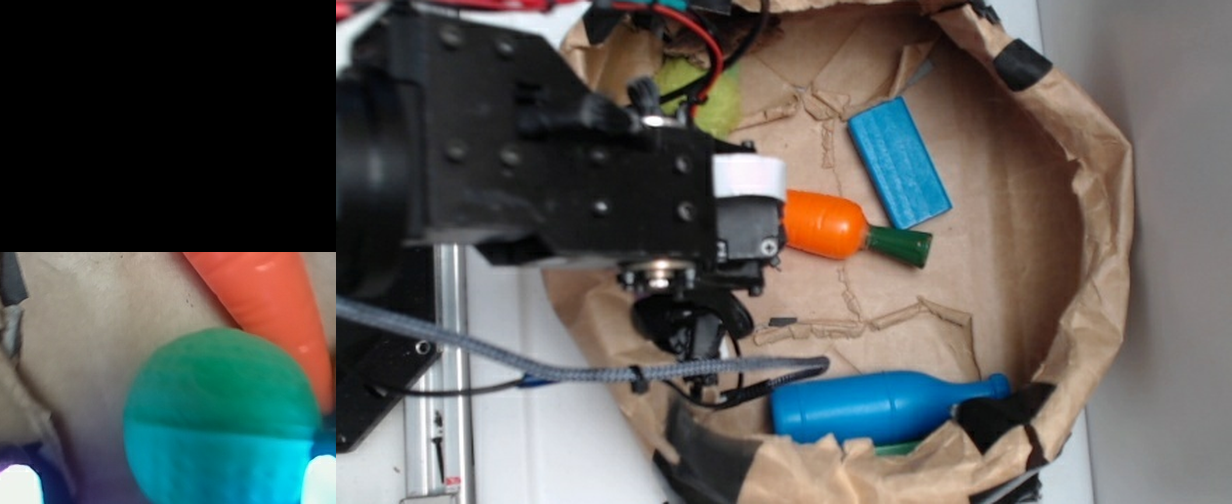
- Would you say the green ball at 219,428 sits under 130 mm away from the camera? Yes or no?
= Yes
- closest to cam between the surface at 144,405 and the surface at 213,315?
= surface at 144,405
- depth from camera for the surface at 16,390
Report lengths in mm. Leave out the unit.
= 82
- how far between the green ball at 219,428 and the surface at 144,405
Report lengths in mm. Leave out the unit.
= 14
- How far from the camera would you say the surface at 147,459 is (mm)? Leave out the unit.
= 63
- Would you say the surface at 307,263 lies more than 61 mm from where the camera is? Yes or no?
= Yes
